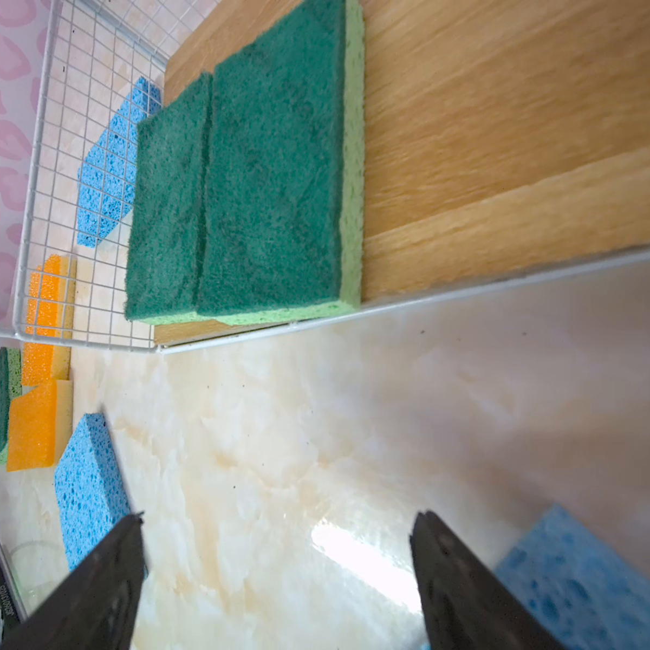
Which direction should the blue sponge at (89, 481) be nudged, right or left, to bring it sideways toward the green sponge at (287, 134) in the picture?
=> right
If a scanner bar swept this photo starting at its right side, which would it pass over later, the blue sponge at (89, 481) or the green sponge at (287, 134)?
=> the blue sponge
